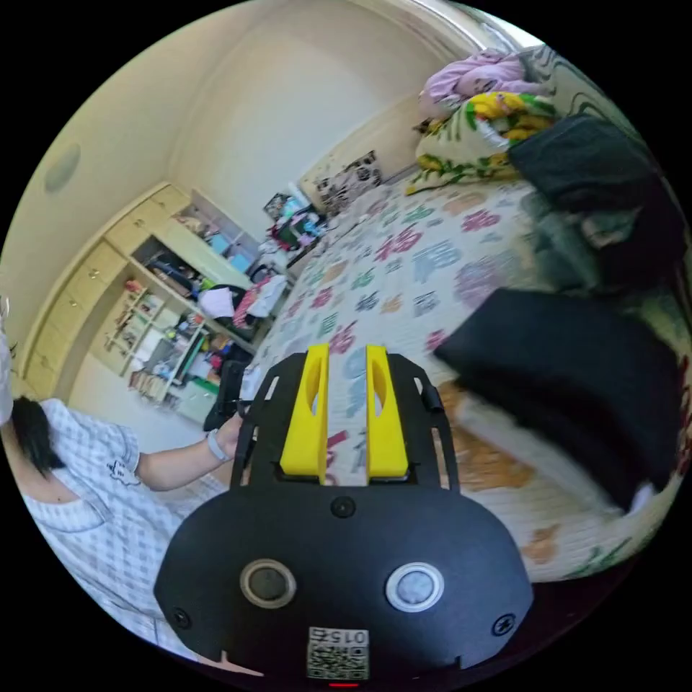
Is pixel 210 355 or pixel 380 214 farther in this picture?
pixel 210 355

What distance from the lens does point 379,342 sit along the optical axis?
574 millimetres

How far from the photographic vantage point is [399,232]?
34.93 inches

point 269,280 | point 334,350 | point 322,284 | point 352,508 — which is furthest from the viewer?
point 269,280

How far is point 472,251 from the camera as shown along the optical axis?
503 millimetres

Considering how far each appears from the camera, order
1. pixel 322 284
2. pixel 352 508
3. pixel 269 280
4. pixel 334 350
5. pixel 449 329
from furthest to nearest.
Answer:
pixel 269 280
pixel 322 284
pixel 334 350
pixel 449 329
pixel 352 508

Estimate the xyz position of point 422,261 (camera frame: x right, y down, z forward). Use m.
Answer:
(0.274, -0.318, 0.641)

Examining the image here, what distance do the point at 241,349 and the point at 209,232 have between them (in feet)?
7.225

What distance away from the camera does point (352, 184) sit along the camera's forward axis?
5.238ft

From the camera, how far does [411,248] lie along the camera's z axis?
0.735m

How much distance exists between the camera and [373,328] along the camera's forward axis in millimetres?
625

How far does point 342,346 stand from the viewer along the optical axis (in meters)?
0.683

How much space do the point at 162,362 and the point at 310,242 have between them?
2686 mm

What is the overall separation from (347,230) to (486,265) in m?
1.418

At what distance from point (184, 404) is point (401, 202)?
322.8 centimetres

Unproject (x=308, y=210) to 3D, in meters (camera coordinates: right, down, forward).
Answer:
(-0.424, -1.731, 2.111)

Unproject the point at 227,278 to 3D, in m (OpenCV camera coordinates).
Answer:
(-1.824, -1.155, 2.769)

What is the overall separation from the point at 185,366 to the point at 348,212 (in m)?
2.800

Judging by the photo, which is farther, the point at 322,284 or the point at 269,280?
the point at 269,280

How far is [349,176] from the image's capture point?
1.566 metres

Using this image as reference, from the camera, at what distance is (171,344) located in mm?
2437

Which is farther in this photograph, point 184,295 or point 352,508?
point 184,295

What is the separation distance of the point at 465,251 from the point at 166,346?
3.598 metres
